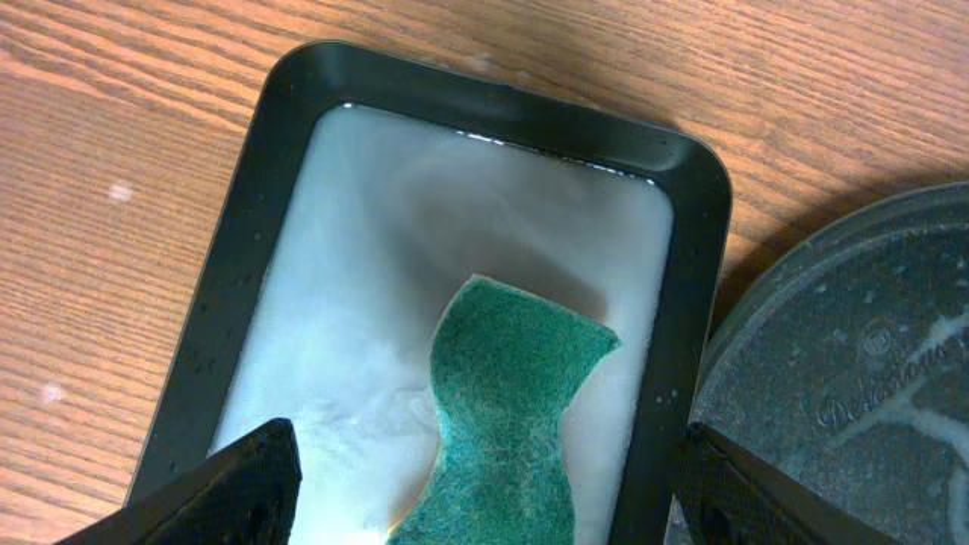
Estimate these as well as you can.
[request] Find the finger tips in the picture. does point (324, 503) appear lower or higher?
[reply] Lower.
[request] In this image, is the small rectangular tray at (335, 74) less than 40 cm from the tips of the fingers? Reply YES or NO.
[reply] YES.
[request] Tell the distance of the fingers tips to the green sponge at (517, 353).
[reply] 9.3 cm.
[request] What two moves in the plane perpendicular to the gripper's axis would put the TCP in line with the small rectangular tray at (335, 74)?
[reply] Left 6.4 cm, up 5.6 cm.
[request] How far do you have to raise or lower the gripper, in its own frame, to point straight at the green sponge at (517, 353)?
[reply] Down 3.8 cm.
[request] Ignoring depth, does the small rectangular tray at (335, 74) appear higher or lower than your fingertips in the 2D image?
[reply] Higher.
